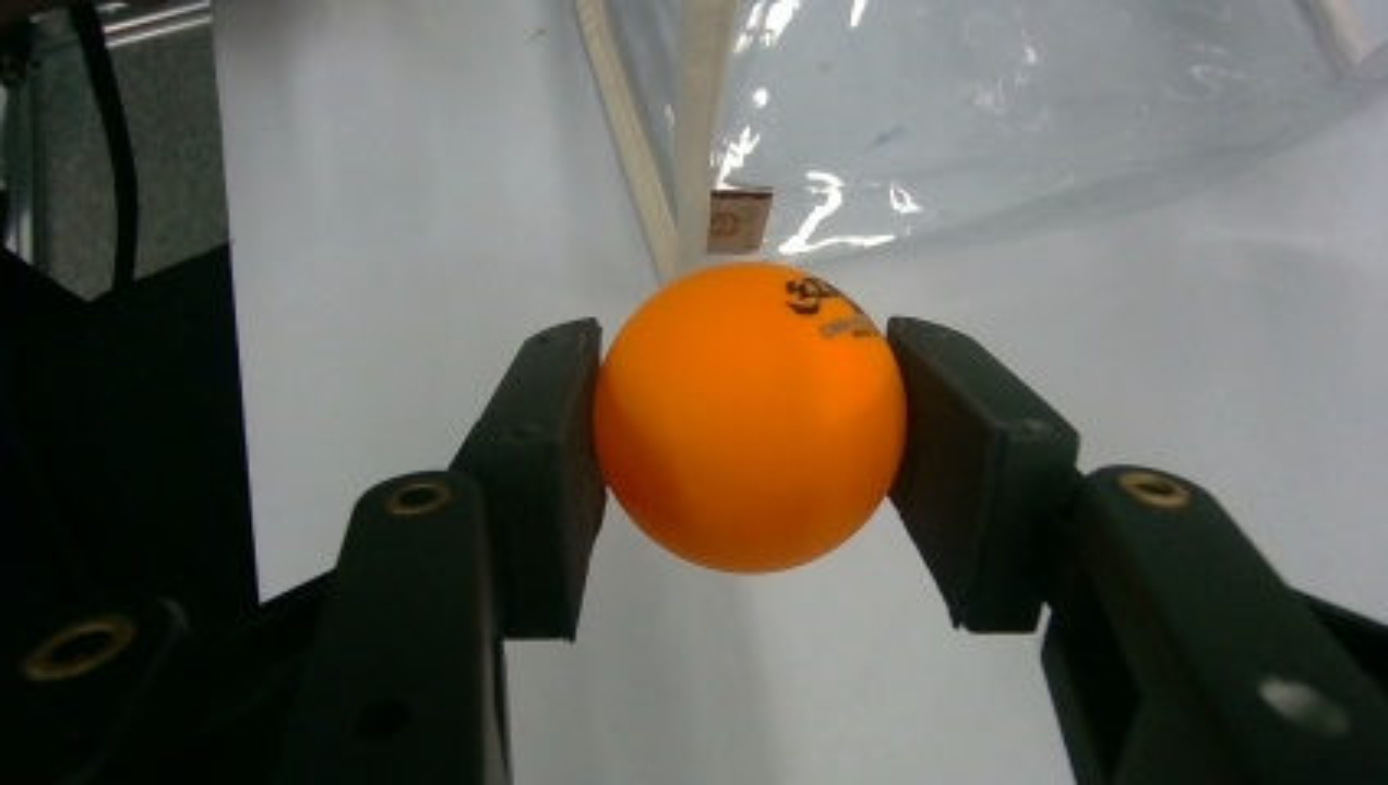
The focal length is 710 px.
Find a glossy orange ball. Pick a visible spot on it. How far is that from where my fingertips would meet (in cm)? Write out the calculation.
Where the fingertips would meet: pixel (748, 446), depth ≈ 11.2 cm
Glossy orange ball: pixel (751, 420), depth ≈ 8.9 cm
Ahead = object depth − fingertip depth = 8.9 − 11.2 = -2.3 cm
Right of the fingertips ≈ -0.1 cm
Down from the fingertips ≈ -0.5 cm
Total distance = √(ahead² + right² + down²) = √((-2.3)² + (-0.1)² + (-0.5)²) = 2.4 cm
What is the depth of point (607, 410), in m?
0.10
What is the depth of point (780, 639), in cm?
22.3
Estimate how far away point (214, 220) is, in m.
1.02
